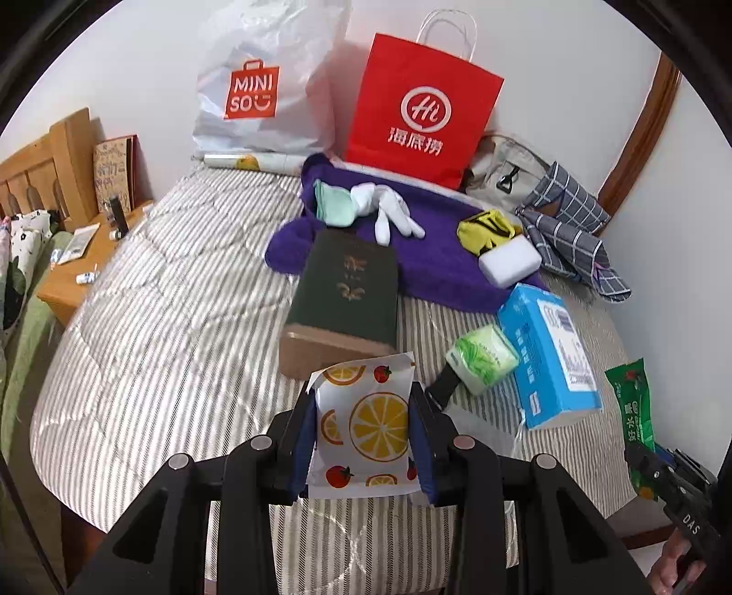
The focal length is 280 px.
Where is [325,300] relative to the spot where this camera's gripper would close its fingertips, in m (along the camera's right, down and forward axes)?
(-0.025, -0.047, 0.066)

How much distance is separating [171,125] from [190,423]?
673 mm

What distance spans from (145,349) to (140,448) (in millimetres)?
90

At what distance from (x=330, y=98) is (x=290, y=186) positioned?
185mm

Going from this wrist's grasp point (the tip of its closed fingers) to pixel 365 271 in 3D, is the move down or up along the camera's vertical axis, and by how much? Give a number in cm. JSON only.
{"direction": "up", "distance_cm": 7.2}

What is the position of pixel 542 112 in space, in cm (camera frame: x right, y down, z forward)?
(41.4, -46.9, 40.9)

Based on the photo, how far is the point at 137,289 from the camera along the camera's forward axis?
229 mm

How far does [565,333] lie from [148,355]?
16.64 inches

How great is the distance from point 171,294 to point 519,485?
1.002 feet

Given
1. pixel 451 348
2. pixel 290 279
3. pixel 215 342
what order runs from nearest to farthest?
pixel 215 342 → pixel 451 348 → pixel 290 279

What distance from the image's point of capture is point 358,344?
182mm

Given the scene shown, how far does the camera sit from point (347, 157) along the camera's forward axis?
45.4 centimetres

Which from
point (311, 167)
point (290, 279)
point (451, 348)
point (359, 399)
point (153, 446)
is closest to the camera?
point (359, 399)

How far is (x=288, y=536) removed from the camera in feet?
0.487

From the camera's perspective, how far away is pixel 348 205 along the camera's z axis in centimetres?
34.5

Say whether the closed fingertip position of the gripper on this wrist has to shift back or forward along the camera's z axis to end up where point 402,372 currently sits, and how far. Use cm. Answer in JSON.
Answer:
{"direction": "back", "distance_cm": 2.1}

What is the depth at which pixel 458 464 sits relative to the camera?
7.1 centimetres

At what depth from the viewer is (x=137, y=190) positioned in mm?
530

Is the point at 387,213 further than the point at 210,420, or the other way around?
the point at 387,213

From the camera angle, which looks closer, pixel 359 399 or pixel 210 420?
pixel 359 399

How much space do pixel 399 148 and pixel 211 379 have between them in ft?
1.502

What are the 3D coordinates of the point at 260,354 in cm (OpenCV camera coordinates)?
(-8.6, 3.1, 22.8)

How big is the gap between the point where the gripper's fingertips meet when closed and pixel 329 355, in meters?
0.061

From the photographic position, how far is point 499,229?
400 millimetres

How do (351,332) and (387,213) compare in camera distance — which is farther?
(387,213)

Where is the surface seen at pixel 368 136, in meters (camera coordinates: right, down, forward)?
(0.013, -0.317, 0.417)

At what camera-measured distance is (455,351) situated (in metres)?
0.253
